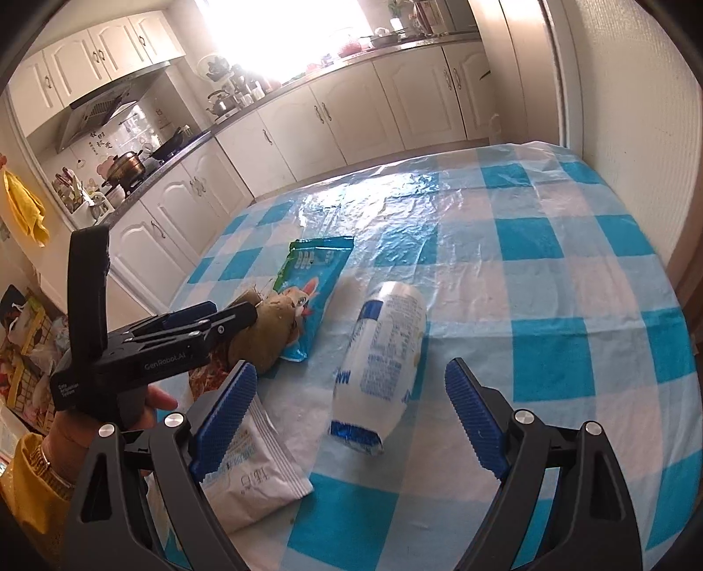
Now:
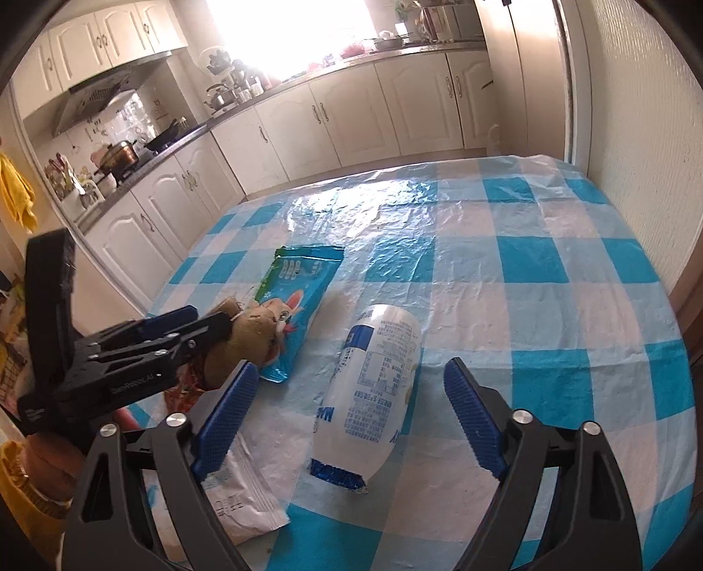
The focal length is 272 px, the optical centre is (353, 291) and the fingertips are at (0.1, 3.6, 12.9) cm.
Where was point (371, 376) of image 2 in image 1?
[382, 342]
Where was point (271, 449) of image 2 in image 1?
[294, 423]
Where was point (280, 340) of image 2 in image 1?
[299, 323]
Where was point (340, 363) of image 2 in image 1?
[354, 335]
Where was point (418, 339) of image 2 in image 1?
[423, 310]
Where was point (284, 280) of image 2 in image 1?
[300, 269]
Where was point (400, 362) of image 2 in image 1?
[407, 329]
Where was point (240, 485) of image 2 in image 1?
[266, 458]
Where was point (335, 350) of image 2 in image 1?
[349, 329]
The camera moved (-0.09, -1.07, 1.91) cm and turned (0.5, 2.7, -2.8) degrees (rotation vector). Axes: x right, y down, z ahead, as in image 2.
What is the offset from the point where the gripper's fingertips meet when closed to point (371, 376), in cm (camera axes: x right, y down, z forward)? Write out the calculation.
Same point in image 1: (382, 342)
Lens distortion: small
Corrected for the turn = (382, 342) rotated by (-0.5, -2.7, 2.8) degrees = (367, 345)
Disparity in y = 345 - 376 = -31 px
Pixels from centre = 345 - 291 = 54 px
Depth = (focal length × move down - pixels from centre × move ahead) / disparity = (272 × (-1.07) - 54 × 1.91) / (-31) = (-291.04 - 103.14) / (-31) = -394.18 / (-31) = 12.7 cm
Right of the camera = (x - centre x) × depth / focal length = (371 - 353) × 12.7 / 272 = 0.8 cm
Down from the camera = (y - centre y) × depth / focal length = (376 - 291) × 12.7 / 272 = 4.0 cm
Offset = (right, down, depth) - fingertips = (0.8, 4.0, 12.7) - (0.1, 3.6, 12.9) = (0.7, 0.4, -0.2) cm
Between the fingers? yes
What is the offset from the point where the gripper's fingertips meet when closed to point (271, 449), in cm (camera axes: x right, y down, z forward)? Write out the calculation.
Same point in image 1: (294, 423)
Lens distortion: too large to triangulate
Depth by eye ≈ 14.5 cm
Right of the camera ≈ -5.2 cm
Down from the camera ≈ 10.1 cm
Offset = (right, down, depth) - fingertips = (-5.2, 10.1, 14.5) - (0.1, 3.6, 12.9) = (-5.3, 6.5, 1.6) cm
Between the fingers? no
